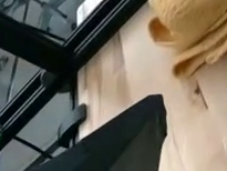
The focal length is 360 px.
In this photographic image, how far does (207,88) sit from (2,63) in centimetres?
340.7

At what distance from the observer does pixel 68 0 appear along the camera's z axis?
2.95m

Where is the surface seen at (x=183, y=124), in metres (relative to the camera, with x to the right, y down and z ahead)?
(0.065, 0.037, 0.335)

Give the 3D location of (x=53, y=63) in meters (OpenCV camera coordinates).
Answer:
(-0.083, -0.033, 0.564)

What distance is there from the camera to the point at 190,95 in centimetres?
34.5

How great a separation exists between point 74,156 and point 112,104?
381mm

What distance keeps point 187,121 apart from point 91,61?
252 millimetres

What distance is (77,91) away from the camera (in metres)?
0.55

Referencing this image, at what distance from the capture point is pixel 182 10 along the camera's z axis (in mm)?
301

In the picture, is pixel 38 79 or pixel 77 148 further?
pixel 38 79

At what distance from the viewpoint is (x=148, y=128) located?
0.09 meters

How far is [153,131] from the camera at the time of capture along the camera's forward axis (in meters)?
0.09

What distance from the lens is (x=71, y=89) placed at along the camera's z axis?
22.22 inches

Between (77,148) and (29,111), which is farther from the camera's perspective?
(29,111)

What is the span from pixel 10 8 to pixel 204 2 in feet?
8.43

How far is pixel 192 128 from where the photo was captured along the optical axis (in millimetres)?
323

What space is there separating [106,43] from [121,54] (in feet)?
0.18

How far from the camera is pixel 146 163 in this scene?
0.286ft

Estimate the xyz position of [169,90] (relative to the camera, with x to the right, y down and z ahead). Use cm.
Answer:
(5.8, 0.5, 37.4)

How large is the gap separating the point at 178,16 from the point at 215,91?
0.08 meters
